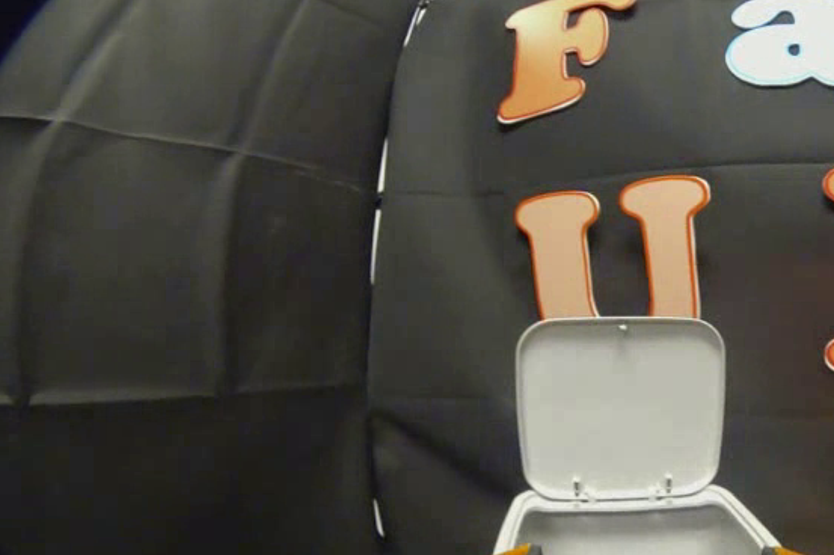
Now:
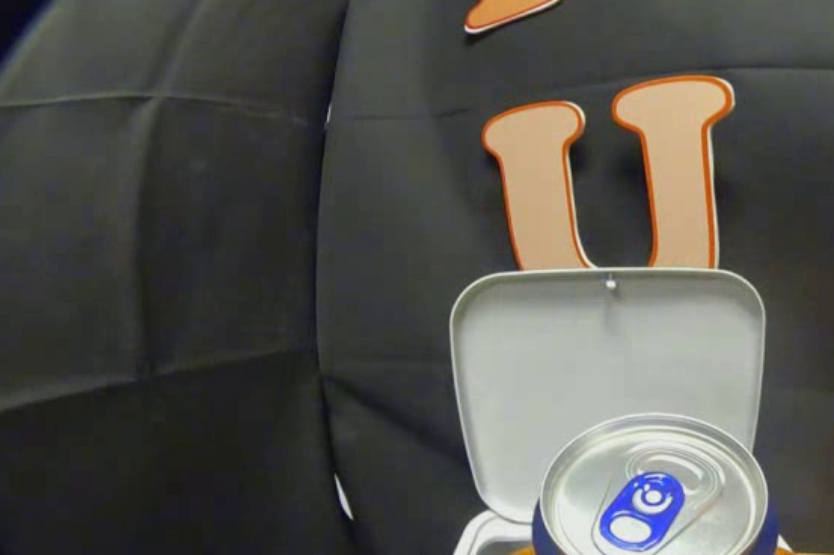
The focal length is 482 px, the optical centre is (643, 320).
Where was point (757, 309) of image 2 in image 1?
[719, 349]
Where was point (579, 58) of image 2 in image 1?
[592, 151]
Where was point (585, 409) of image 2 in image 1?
[602, 424]
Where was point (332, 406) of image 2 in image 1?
[376, 437]
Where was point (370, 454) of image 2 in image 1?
[406, 480]
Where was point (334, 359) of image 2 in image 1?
[381, 396]
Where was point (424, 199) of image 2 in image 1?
[466, 265]
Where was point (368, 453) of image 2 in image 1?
[405, 478]
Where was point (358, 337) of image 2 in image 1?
[404, 376]
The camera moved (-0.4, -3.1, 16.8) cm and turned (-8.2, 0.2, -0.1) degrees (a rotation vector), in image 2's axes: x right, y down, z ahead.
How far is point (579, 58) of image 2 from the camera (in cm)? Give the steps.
In image 1: (592, 151)
Lens distortion: too large to triangulate
Estimated depth ≈ 54.7 cm
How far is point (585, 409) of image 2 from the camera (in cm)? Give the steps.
In image 1: (602, 424)
Lens distortion: too large to triangulate
Estimated depth ≈ 33.2 cm
